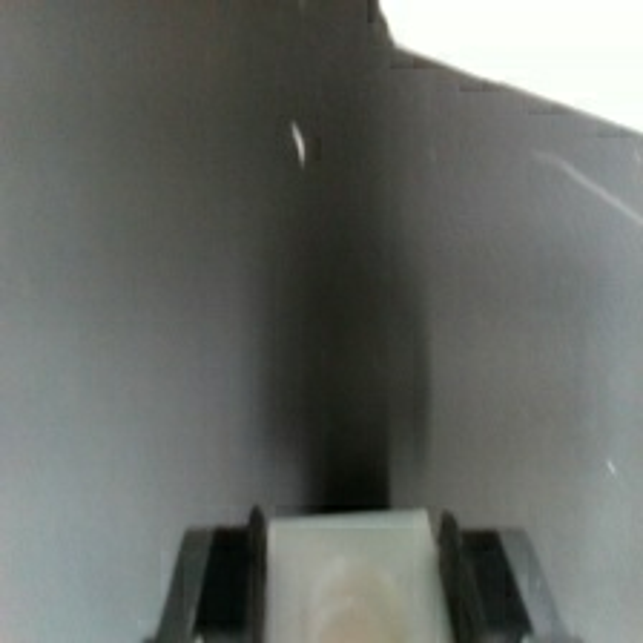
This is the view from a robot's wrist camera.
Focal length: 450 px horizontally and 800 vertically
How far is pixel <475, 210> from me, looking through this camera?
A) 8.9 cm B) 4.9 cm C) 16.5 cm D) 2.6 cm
A
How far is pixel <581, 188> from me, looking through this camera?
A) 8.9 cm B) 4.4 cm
A
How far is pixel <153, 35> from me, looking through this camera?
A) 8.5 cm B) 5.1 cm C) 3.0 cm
A
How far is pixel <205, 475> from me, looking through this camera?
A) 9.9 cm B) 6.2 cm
A
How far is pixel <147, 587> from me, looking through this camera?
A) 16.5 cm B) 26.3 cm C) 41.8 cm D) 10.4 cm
D
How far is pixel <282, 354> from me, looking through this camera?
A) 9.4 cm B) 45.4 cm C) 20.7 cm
A
